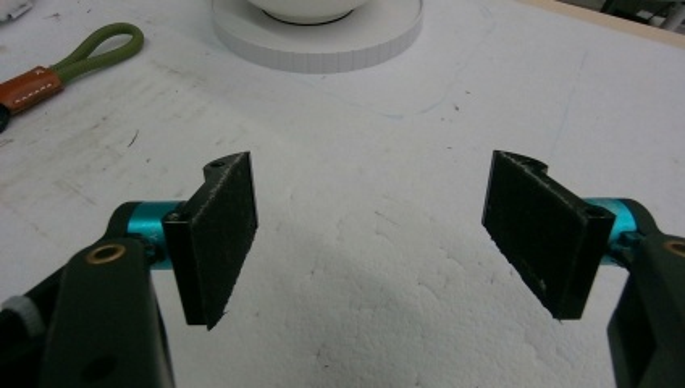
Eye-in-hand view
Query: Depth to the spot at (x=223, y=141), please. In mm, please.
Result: 197 mm
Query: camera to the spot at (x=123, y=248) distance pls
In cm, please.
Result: 7.1 cm
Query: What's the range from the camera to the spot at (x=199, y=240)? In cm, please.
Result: 7.5 cm
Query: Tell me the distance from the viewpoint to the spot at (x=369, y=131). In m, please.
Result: 0.204 m
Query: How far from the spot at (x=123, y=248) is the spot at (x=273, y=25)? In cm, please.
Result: 22.0 cm
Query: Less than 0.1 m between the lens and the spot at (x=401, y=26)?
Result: no
